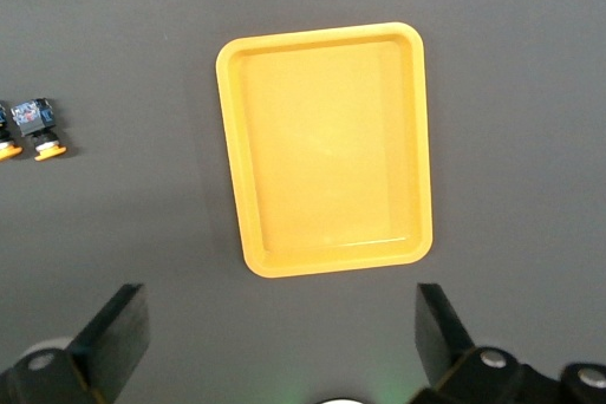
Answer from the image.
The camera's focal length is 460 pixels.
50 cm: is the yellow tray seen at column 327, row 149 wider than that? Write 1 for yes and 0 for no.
0
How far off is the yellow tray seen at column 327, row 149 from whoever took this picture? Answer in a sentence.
In camera coordinates, the yellow tray seen at column 327, row 149 has a depth of 0.638 m.
